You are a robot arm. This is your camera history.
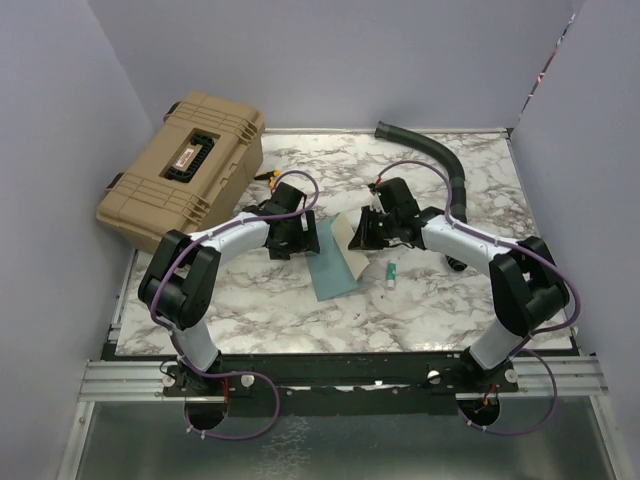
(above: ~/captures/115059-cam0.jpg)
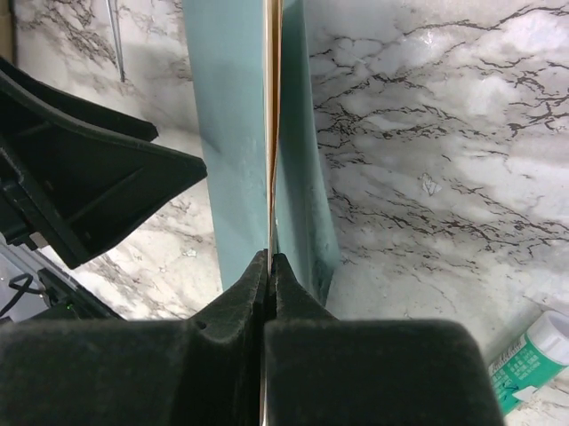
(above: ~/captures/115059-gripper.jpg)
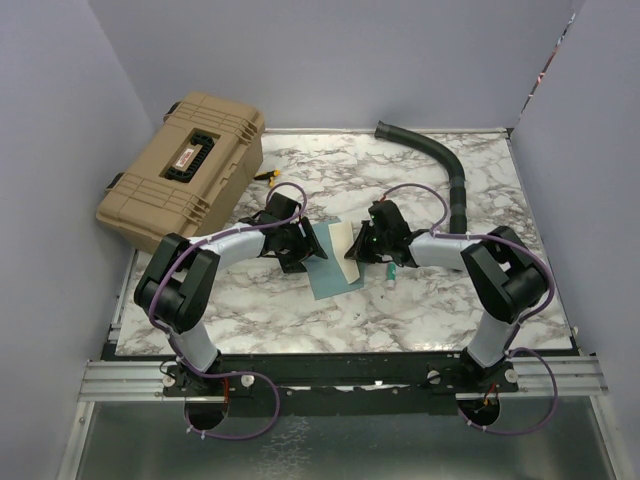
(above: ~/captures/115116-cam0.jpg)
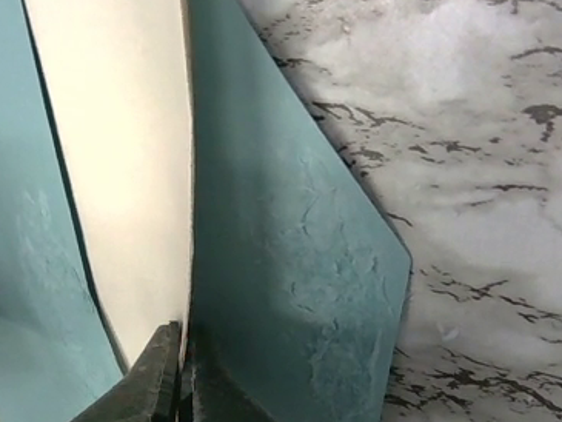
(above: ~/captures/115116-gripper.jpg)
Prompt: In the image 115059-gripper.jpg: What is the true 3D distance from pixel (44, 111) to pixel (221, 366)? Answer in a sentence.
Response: The distance is about 141 mm.

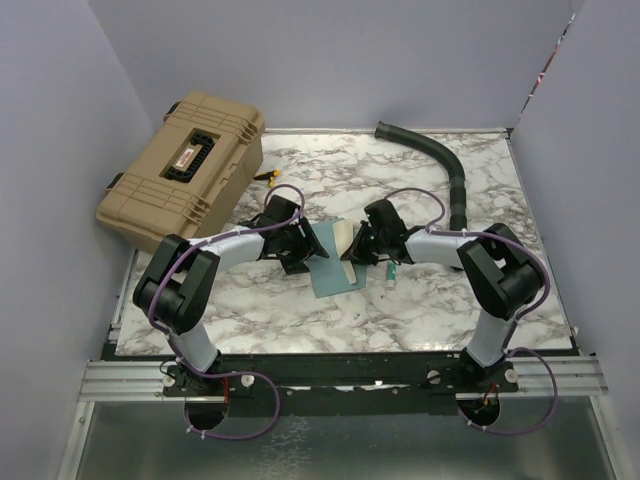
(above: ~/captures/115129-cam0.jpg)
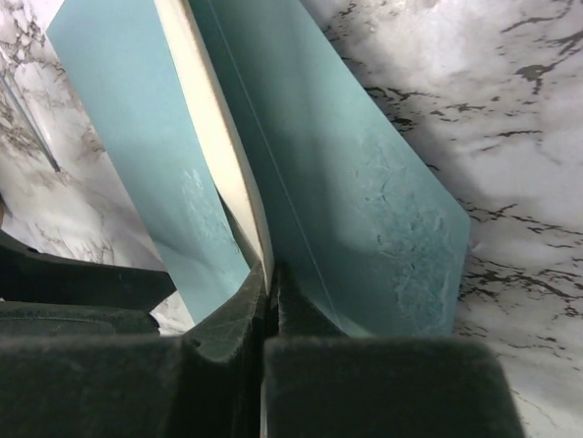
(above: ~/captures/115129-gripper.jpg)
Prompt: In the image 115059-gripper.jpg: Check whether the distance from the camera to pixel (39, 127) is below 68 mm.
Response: No

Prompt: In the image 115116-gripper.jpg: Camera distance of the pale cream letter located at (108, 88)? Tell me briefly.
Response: Approximately 138 mm.

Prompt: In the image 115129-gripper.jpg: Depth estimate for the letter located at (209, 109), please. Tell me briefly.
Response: Around 131 mm.

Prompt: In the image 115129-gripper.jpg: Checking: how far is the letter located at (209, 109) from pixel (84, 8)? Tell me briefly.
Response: Just about 77 mm.

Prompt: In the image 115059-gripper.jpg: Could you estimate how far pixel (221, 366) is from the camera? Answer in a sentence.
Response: It's about 48 mm away.

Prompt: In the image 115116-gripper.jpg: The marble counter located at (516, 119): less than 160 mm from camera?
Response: Yes

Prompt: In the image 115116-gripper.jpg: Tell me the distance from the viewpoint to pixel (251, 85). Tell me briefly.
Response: 120 mm or so.

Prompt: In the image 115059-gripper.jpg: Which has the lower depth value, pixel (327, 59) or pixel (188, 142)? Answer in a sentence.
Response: That's pixel (327, 59).

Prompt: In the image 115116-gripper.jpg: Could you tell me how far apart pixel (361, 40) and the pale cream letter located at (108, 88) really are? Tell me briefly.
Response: Around 60 mm, point to point.

